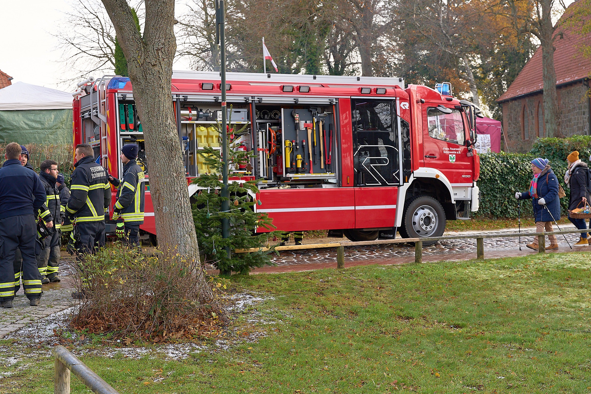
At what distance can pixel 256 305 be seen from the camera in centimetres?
705

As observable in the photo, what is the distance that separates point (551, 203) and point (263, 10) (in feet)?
48.7

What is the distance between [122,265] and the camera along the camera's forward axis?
6.01 m

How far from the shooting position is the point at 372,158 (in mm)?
11484

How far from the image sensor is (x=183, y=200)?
7.02m

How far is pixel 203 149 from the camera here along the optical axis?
9.09m

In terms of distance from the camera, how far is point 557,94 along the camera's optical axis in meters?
34.0

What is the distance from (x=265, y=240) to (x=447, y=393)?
410cm

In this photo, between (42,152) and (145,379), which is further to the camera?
(42,152)

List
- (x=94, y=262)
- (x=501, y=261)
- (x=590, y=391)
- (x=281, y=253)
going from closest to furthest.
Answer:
(x=590, y=391) < (x=94, y=262) < (x=501, y=261) < (x=281, y=253)

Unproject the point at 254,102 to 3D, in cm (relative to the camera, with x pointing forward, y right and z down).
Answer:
(1059, -75, -173)

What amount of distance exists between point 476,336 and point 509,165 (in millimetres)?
12853

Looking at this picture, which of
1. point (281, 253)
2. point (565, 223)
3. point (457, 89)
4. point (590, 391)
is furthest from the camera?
point (457, 89)

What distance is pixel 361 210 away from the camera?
1138cm

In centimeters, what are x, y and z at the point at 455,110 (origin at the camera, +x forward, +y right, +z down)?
(1267, 353, -190)

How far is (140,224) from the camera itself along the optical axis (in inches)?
322

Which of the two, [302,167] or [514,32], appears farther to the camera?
[514,32]

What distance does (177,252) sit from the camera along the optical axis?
6773mm

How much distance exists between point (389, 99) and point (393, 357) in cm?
717

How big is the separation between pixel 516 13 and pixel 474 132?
1933cm

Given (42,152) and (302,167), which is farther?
(42,152)

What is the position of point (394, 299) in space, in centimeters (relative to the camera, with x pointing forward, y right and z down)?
(770, 132, 137)

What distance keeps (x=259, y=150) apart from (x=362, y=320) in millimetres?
4939
